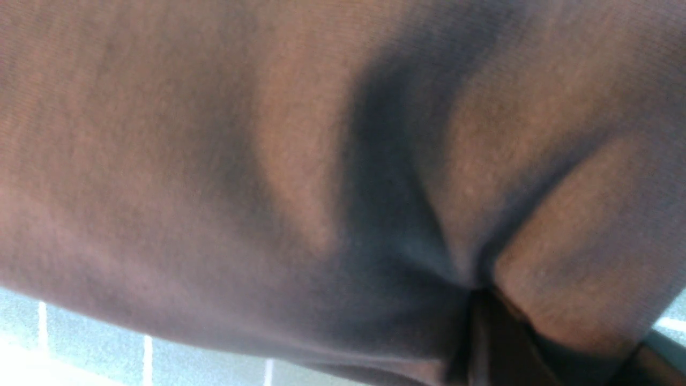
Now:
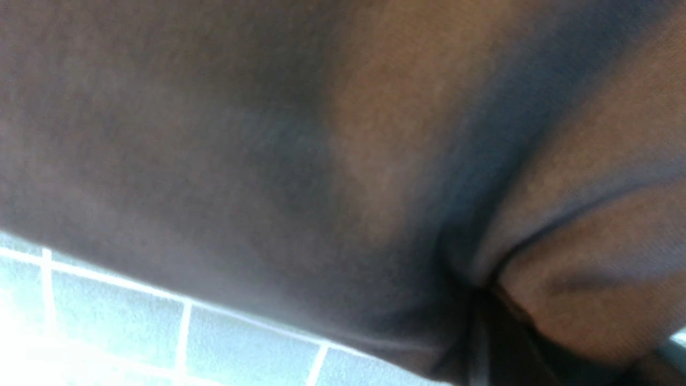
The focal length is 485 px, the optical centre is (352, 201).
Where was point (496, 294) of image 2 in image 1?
on the gripper
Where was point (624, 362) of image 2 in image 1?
on the gripper
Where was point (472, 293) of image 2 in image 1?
on the gripper
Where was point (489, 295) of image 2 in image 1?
on the gripper
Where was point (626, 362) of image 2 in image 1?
on the gripper
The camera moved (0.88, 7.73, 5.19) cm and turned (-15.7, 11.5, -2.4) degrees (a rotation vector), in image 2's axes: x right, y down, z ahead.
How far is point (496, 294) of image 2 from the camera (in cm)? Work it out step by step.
In image 1: it moves with the camera, so can't triangulate
Depth by eye ≈ 10.4 cm
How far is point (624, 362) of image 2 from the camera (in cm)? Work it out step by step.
In image 1: it moves with the camera, so can't triangulate
Depth by eye ≈ 8.5 cm
